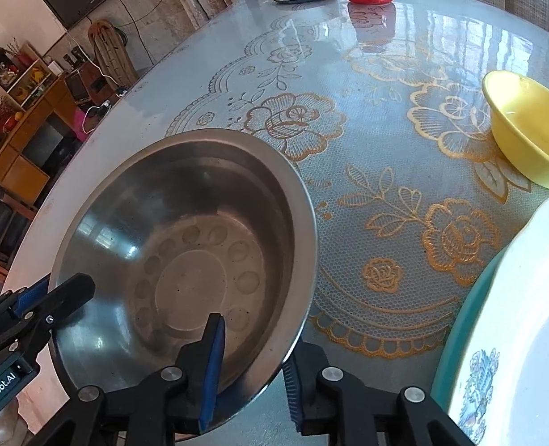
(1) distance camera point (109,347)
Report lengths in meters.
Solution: 0.137 meters
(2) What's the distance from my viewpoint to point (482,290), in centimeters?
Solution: 10.7 centimeters
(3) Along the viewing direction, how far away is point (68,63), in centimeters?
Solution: 153.0 centimeters
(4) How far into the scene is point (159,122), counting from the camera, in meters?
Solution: 0.290 meters
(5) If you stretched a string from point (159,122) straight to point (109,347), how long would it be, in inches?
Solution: 9.9 inches
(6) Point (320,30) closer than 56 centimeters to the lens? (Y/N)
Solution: Y
